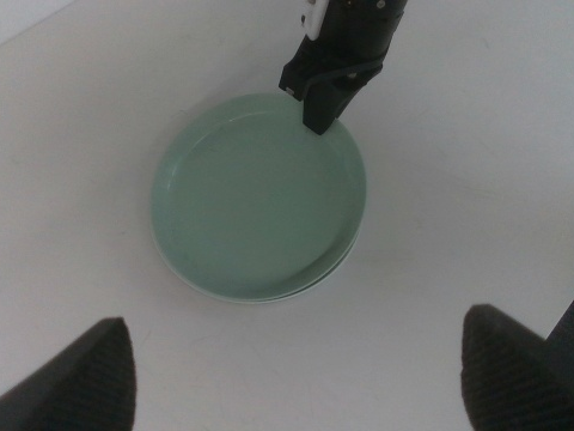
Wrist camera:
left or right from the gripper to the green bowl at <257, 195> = left
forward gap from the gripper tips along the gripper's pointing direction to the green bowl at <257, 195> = 36 centimetres
